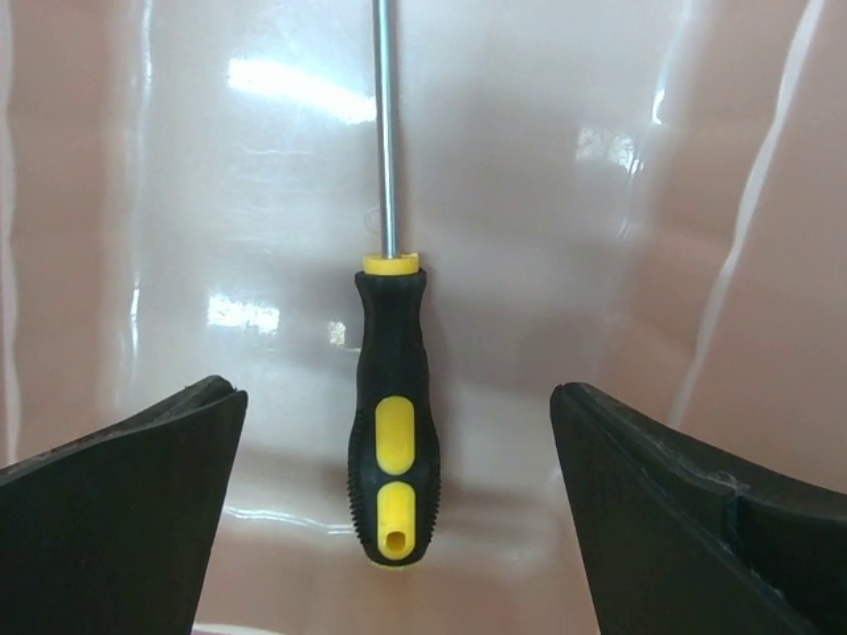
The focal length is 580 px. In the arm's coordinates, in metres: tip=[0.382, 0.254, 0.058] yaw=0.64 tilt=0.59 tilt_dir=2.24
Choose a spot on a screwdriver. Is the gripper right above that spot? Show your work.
Screwdriver: at (392, 442)
Spot straight below the gripper: (397, 353)
Offset right in the picture ≈ -0.002 m
Offset up in the picture ≈ -0.026 m
Picture right, in the arm's axes = (cos(yaw), sin(yaw)) = (cos(0.64), sin(0.64)) = (0.802, 0.597)
Picture up, in the arm's axes = (-sin(yaw), cos(yaw)) = (-0.597, 0.802)
Move = offset right × picture right + offset up × picture up = -0.002 × (0.802, 0.597) + (-0.026) × (-0.597, 0.802) = (0.014, -0.022) m
Target = tip + move = (0.382, 0.254) + (0.014, -0.022) = (0.396, 0.232) m
Distance to move = √(0.014² + (-0.022)²) = 0.026 m
Lined up (within 0.02 m)? 0.026 ≥ 0.02, so no
